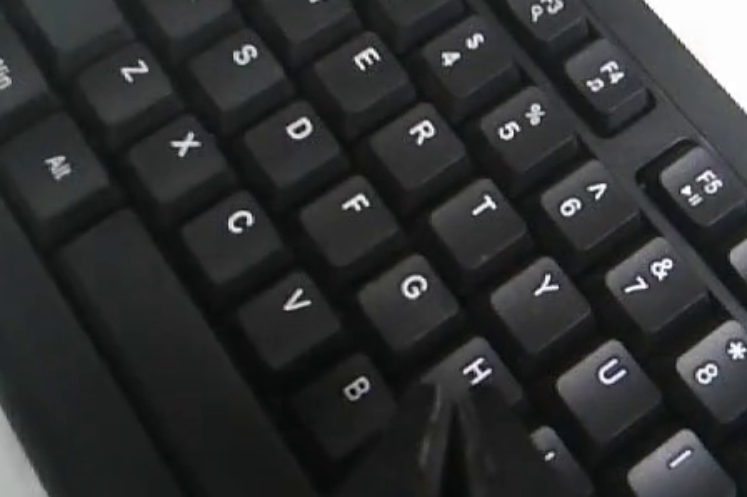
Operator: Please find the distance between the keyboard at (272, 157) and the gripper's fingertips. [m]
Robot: about 0.069 m
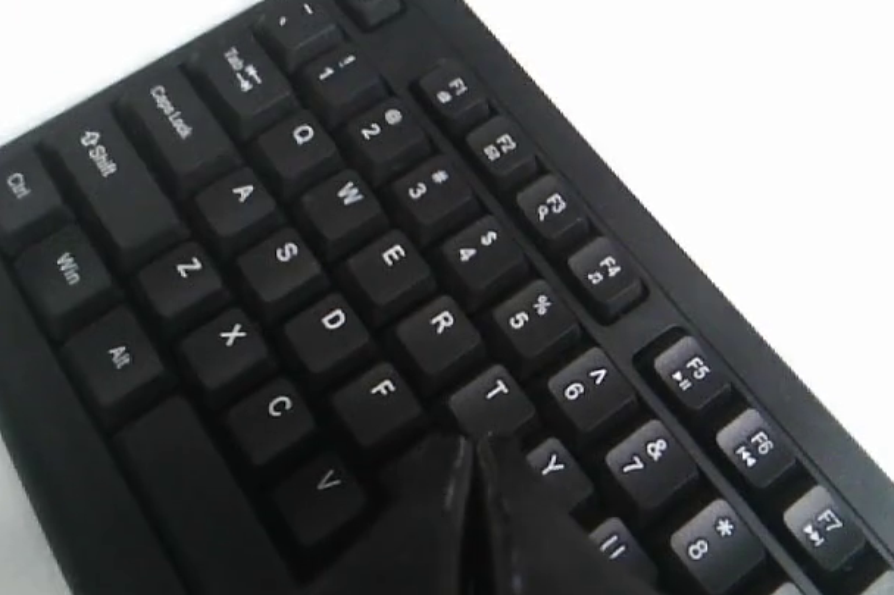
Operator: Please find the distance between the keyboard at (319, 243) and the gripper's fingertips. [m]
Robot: about 0.073 m
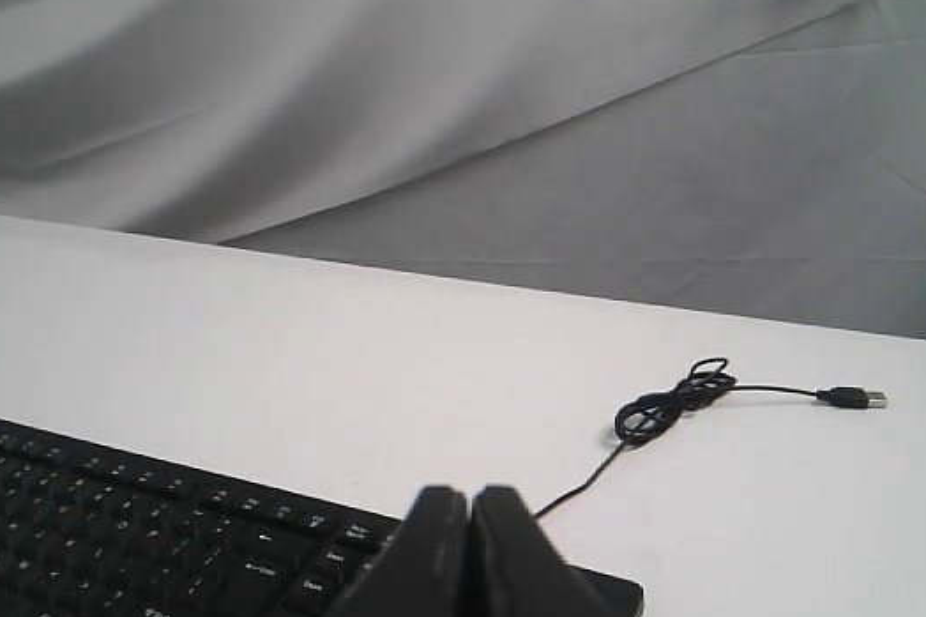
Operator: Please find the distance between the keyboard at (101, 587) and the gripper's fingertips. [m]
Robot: about 0.323 m
